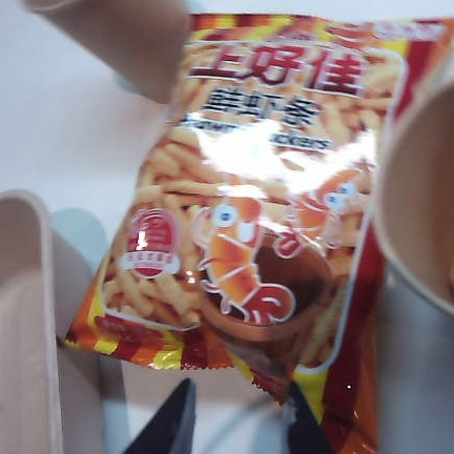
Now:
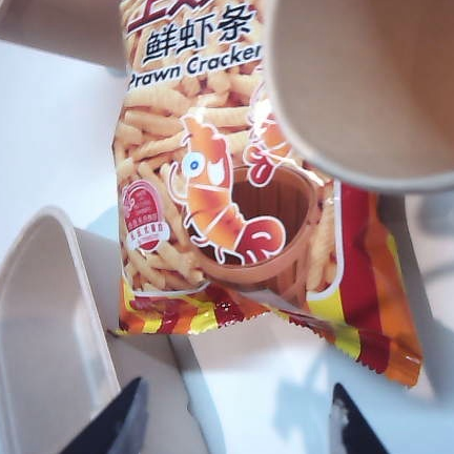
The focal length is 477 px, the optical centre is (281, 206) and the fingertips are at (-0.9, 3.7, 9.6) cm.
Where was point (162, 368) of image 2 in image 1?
[89, 389]
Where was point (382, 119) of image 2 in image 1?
[420, 242]
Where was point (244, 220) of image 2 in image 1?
[259, 281]
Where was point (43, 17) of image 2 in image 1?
[107, 23]
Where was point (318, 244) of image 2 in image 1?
[321, 325]
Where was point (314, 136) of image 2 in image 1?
[399, 248]
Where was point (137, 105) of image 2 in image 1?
[182, 142]
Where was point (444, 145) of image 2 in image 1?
[437, 271]
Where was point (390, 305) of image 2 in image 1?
[364, 397]
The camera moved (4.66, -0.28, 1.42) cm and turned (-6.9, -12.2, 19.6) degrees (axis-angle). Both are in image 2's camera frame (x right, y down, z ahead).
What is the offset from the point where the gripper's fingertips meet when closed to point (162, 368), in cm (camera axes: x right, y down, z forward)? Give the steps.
Match in image 1: (89, 389)
Lens distortion: small
Corrected for the turn = (89, 389) rotated by (6.9, 12.2, -19.6) degrees = (258, 352)
Shift in x = 258 - 162 = 96 px
Pixels from centre = 258 - 281 = -23 px
Depth = (focal length * move right - pixels from centre * move ahead) / shift = (477 * 4.66 - (-23) * 1.42) / 96 = (2222.82 - (-32.66)) / 96 = 2255.48 / 96 = 23.5 cm
Right of the camera = (x - centre x) * depth / focal length = (162 - 281) * 23.5 / 477 = -5.9 cm
Down from the camera = (y - centre y) * depth / focal length = (368 - 206) * 23.5 / 477 = 8.0 cm
From the fingertips = (right, down, depth) - fingertips = (-5.9, 8.0, 23.5) - (-0.9, 3.7, 9.6) = (-5.0, 4.3, 13.9) cm
If I closed now, would that point be between the fingertips? no
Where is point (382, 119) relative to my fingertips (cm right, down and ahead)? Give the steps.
Match in image 1: (420, 242)
Lens distortion: small
Corrected for the turn = (420, 242) rotated by (6.9, 12.2, -19.6) degrees = (533, 114)
Shift in x = 533 - 382 = 151 px
Pixels from centre = 533 - 281 = 252 px
Depth = (focal length * move right - pixels from centre * move ahead) / shift = (477 * 4.66 - 252 * 1.42) / 151 = (2222.82 - 357.84) / 151 = 1864.98 / 151 = 12.4 cm
Right of the camera = (x - centre x) * depth / focal length = (382 - 281) * 12.4 / 477 = 2.6 cm
Down from the camera = (y - centre y) * depth / focal length = (119 - 206) * 12.4 / 477 = -2.3 cm
From the fingertips = (right, down, depth) - fingertips = (2.6, -2.3, 12.4) - (-0.9, 3.7, 9.6) = (3.5, -6.0, 2.8) cm
If I closed now, would that point be between the fingertips? no
